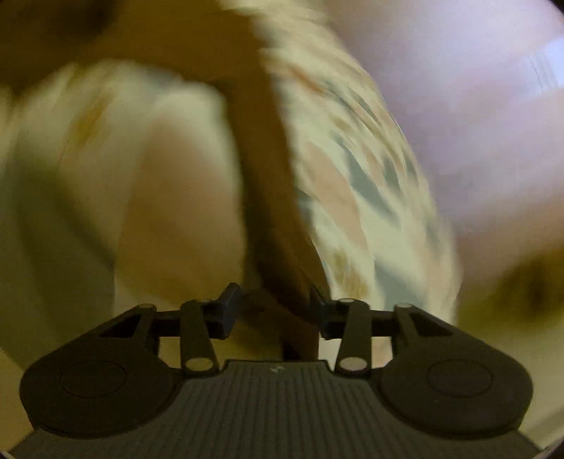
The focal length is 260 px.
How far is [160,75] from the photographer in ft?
0.674

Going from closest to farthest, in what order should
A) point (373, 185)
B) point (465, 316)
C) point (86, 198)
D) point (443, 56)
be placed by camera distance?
point (86, 198) → point (373, 185) → point (443, 56) → point (465, 316)

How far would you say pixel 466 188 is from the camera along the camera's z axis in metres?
1.412

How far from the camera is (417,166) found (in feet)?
3.154

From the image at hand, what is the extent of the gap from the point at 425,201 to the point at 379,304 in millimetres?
674

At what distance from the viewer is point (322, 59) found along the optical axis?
58.2 centimetres

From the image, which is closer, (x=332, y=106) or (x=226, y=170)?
(x=226, y=170)

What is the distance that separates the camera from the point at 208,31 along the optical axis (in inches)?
11.67

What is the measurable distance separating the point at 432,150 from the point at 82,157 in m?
1.826

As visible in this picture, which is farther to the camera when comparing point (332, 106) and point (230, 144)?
point (332, 106)

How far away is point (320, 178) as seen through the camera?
358 millimetres

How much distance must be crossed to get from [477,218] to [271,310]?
5.954ft

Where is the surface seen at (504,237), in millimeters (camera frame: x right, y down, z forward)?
(1522, 46, 1314)

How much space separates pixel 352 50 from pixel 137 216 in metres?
1.972

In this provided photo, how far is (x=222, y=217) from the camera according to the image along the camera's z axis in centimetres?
21.1

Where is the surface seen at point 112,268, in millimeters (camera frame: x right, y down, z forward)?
(-104, 24, 138)

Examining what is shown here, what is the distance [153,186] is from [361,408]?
184 mm

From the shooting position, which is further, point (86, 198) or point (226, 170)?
point (226, 170)

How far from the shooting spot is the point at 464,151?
1345 mm

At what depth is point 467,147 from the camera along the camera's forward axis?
4.337ft

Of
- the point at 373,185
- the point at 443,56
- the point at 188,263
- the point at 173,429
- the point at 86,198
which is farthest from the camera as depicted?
the point at 443,56

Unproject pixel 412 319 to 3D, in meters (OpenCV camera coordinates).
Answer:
(0.046, 0.031, 0.081)

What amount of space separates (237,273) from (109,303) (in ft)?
0.320
